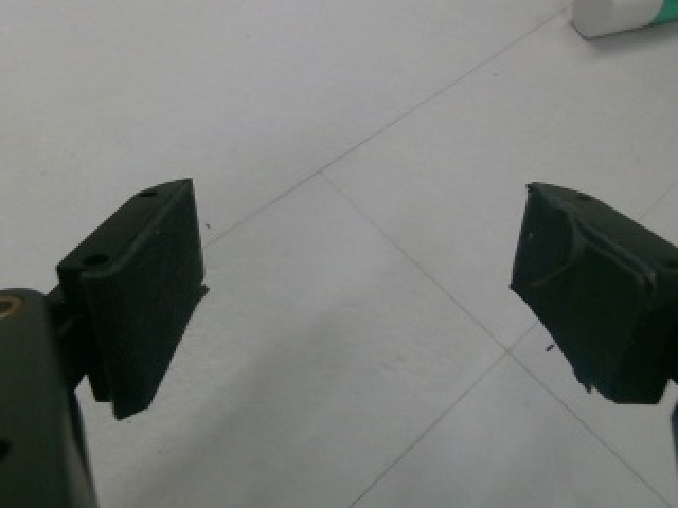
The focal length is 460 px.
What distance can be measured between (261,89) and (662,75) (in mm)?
178

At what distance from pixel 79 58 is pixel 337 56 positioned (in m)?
0.12

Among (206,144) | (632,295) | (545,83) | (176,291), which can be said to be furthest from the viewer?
(545,83)

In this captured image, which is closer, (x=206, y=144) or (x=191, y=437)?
(x=191, y=437)

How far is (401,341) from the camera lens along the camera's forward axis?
146mm

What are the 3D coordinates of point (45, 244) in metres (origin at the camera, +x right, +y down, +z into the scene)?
(-0.104, -0.003, 0.159)

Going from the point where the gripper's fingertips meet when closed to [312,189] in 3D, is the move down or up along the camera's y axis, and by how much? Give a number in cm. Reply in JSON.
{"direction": "up", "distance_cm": 2.0}

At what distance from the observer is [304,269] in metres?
0.16

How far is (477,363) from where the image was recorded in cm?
14.3

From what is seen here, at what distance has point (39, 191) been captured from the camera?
170mm

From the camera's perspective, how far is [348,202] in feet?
0.56

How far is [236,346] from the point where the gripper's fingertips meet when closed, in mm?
60

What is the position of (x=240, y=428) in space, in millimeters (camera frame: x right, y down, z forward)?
(-29, 51, 132)

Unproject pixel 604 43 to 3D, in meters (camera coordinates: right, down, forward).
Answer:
(0.124, -0.099, 0.217)

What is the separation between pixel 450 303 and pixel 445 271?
0.01 meters

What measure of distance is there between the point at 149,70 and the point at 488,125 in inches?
5.87

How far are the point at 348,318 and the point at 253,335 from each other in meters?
0.03

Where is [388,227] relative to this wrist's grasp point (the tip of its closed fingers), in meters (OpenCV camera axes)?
(0.016, -0.005, 0.058)

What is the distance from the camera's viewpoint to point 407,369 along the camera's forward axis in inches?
5.58

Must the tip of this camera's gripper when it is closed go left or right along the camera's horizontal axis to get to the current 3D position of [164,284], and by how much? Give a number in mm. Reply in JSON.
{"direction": "left", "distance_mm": 37}

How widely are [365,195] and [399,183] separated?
14 millimetres

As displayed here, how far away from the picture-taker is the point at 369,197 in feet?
0.56

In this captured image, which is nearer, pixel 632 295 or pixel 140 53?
pixel 632 295

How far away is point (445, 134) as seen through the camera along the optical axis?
188mm

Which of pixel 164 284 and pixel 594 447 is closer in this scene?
pixel 164 284

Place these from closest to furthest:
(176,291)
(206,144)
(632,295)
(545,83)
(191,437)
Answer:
(632,295) < (176,291) < (191,437) < (206,144) < (545,83)

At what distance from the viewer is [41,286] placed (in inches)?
5.94
